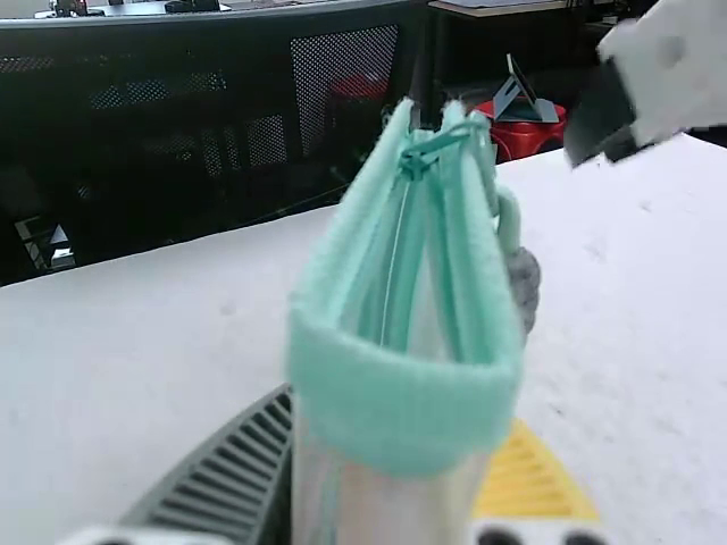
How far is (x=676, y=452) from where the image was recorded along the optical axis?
0.950ft

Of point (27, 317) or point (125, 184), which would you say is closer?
point (27, 317)

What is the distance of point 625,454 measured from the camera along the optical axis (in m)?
0.288

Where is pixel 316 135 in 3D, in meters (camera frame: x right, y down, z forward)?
(-0.066, -0.186, 0.689)

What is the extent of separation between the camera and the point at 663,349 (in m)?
0.358

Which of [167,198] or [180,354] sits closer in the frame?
[180,354]

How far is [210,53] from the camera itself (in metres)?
0.546

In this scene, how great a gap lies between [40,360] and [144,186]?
0.318 metres

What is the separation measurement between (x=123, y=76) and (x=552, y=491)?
1.850ft

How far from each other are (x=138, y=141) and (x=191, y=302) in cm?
27.9

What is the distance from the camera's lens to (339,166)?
745 millimetres

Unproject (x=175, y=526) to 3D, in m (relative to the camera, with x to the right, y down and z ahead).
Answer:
(-0.031, 0.041, 0.083)

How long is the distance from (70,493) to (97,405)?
60 mm

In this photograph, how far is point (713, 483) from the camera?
27.2 cm

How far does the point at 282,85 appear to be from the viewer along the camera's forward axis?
0.617 meters

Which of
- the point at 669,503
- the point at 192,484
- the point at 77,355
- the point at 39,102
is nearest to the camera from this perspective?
the point at 192,484

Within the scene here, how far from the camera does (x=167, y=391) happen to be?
32.8 cm

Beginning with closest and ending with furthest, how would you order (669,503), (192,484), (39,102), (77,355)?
1. (192,484)
2. (669,503)
3. (77,355)
4. (39,102)

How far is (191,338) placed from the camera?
0.366m

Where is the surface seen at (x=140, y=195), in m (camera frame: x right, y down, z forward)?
(-0.277, -0.096, 0.632)

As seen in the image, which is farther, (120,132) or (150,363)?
(120,132)

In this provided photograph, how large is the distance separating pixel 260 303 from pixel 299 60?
34.4 cm

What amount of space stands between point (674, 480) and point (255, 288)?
0.301m
